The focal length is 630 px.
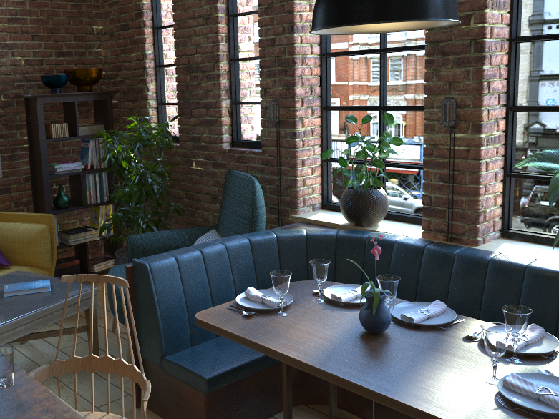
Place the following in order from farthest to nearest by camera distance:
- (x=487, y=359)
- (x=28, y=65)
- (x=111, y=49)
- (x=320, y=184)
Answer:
(x=111, y=49) → (x=28, y=65) → (x=320, y=184) → (x=487, y=359)

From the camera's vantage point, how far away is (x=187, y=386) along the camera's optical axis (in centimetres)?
302

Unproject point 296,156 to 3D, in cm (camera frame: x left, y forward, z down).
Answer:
(-11, 410, -34)

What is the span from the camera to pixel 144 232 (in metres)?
4.56

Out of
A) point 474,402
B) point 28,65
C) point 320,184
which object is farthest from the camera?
point 28,65

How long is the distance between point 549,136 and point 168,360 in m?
2.18

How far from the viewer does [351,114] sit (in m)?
4.09

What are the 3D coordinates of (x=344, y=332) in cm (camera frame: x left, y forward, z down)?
(-26, 265, 51)

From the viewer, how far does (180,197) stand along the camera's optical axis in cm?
502

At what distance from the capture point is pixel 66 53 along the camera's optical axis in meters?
5.26

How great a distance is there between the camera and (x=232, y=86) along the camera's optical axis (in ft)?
14.9

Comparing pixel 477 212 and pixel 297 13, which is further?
pixel 297 13

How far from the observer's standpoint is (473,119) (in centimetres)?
324

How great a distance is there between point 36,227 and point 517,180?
3269 millimetres

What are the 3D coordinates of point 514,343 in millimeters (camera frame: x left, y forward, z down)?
(-836, 2393, 479)

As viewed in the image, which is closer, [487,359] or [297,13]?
[487,359]

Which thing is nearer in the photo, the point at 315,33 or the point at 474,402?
the point at 474,402

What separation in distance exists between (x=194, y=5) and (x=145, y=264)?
227 cm

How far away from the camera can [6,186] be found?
5.03 m

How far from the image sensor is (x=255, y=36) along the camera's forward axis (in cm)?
436

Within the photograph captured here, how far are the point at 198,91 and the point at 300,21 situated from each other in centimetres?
106

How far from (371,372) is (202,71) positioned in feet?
9.60

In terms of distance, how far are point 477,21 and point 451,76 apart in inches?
11.3
